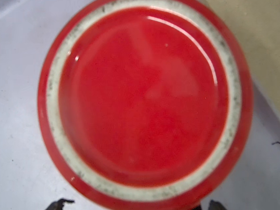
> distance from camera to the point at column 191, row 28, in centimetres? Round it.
10 cm.
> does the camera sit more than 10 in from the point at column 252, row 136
No.
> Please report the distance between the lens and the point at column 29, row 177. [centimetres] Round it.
17 cm.
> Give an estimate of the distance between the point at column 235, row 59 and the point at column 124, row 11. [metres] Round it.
0.05 m.
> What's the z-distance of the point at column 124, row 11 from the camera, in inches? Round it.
4 in.
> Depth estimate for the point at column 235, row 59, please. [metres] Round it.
0.10 m.
